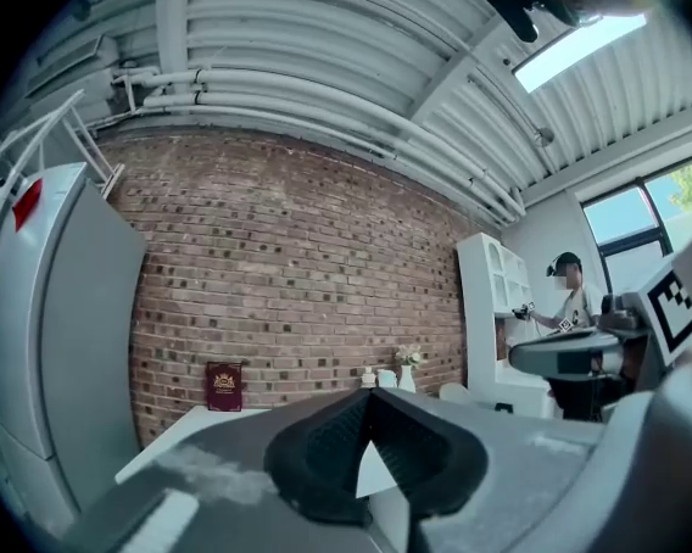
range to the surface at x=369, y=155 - 56 inches.
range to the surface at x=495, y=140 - 49 inches.
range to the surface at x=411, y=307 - 45 inches.
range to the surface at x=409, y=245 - 51 inches.
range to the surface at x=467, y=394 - 36 inches.
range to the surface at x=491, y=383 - 35 inches.
